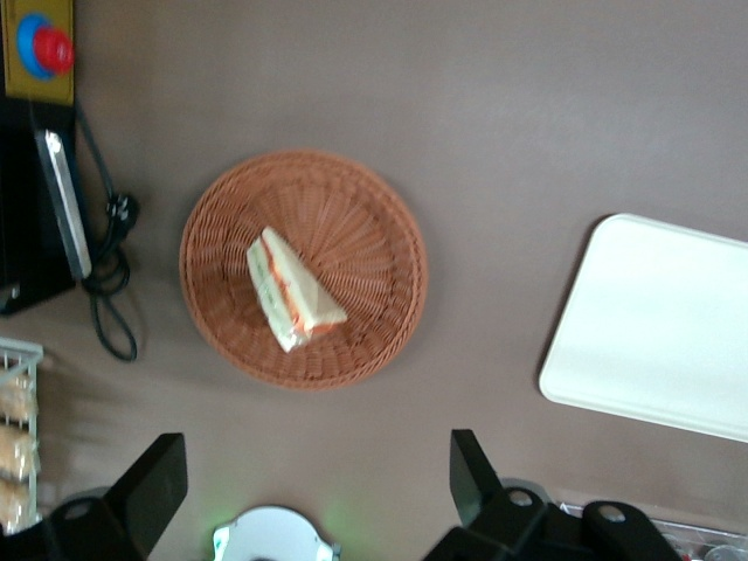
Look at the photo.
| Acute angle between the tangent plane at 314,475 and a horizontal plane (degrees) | 0 degrees |
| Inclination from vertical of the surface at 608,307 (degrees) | 90 degrees |
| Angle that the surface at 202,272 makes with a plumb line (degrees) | 29 degrees |
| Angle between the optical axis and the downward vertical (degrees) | 16 degrees |
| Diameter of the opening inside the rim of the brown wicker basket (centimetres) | 27.3 centimetres |
